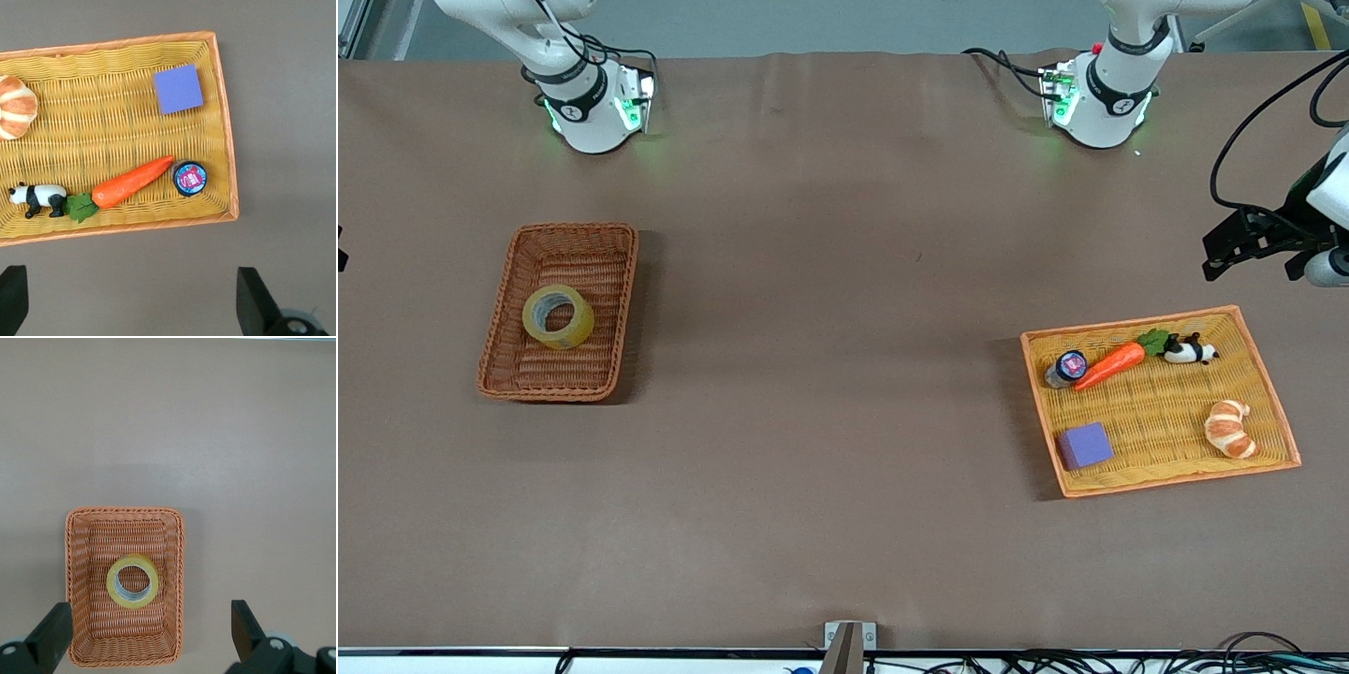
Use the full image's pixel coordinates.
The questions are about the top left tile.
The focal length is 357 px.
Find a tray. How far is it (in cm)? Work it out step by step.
Position in the image: (229, 159)
Edge pixels: (82, 45), (103, 234)
Apparent size = √((103 − 82)² + (234 − 45)²) = 190 px
True size ≈ 27.9 cm
Depth = focal length × true size / apparent size = 357 × 27.9 / 190 = 52.4 cm
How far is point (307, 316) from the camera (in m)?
0.618
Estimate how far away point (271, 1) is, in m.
0.575
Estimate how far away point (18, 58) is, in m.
0.515
